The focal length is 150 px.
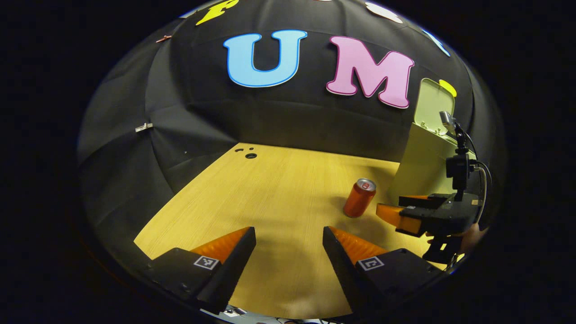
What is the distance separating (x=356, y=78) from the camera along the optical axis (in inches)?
15.17

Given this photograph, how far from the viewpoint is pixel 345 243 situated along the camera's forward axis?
0.362 ft

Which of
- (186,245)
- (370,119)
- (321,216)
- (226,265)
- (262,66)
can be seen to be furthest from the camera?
(370,119)

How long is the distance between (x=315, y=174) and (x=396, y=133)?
405mm

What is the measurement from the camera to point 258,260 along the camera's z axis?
0.235m

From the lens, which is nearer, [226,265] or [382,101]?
[226,265]

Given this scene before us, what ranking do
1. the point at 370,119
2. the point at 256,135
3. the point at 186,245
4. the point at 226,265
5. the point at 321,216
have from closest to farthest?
the point at 226,265 → the point at 186,245 → the point at 321,216 → the point at 370,119 → the point at 256,135

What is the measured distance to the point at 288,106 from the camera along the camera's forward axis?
513 millimetres

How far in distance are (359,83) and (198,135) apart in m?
0.756

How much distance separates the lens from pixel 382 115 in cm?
44.6

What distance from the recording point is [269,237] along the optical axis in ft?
0.960

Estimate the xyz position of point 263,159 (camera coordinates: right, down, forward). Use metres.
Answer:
(-0.106, -0.030, 0.601)

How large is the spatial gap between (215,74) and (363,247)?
716mm

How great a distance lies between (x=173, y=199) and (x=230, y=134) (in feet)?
1.413

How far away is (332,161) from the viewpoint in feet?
2.016

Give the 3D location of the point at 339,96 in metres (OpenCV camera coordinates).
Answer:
(0.188, -0.293, 0.447)

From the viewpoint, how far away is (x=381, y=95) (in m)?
0.394

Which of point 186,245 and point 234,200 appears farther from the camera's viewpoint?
point 234,200

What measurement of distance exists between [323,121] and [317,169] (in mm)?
221

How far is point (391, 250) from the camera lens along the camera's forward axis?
0.763 feet

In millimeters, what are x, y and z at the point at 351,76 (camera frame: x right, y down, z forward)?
(226, -367, 385)

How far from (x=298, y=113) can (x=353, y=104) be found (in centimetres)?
21.9

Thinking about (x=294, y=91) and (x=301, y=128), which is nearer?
(x=294, y=91)
